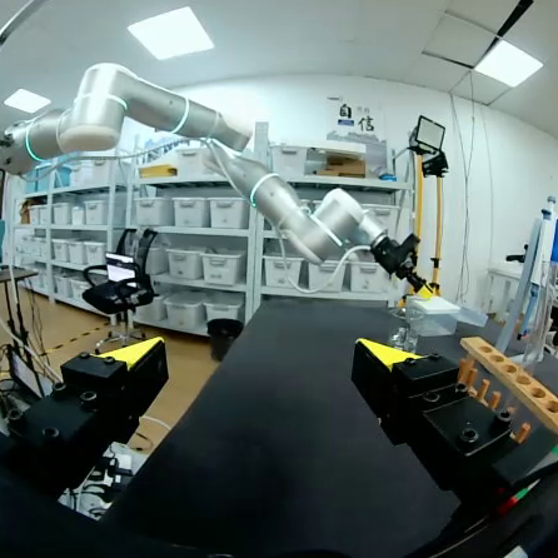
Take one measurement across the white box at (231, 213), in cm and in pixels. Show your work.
Real size: about 29.3 cm
Endpoints: (210, 213), (248, 213)
Apparent size = 248 - 210 = 38 px
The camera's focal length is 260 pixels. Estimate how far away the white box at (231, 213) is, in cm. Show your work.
Distance = focal length * real size / apparent size = 260 * 29.3 / 38 = 200.5 cm
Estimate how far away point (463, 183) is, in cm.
203.5
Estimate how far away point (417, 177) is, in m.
1.62
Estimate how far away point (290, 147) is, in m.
1.86
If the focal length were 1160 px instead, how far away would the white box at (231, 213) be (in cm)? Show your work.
Distance = focal length * real size / apparent size = 1160 * 29.3 / 38 = 894.4 cm
